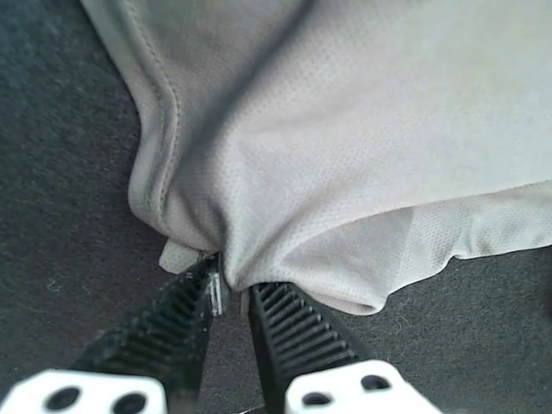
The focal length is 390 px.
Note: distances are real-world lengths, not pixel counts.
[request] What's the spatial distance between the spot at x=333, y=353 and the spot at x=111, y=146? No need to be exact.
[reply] 0.12 metres
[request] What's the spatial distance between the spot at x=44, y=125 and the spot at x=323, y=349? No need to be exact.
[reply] 0.13 metres
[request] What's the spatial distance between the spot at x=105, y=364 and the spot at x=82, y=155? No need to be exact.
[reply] 0.10 metres
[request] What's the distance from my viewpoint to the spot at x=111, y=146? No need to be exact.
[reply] 0.16 metres
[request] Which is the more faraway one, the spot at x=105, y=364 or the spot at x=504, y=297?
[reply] the spot at x=504, y=297
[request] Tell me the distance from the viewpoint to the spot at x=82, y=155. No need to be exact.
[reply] 0.16 metres
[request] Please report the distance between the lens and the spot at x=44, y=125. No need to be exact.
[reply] 0.15 metres
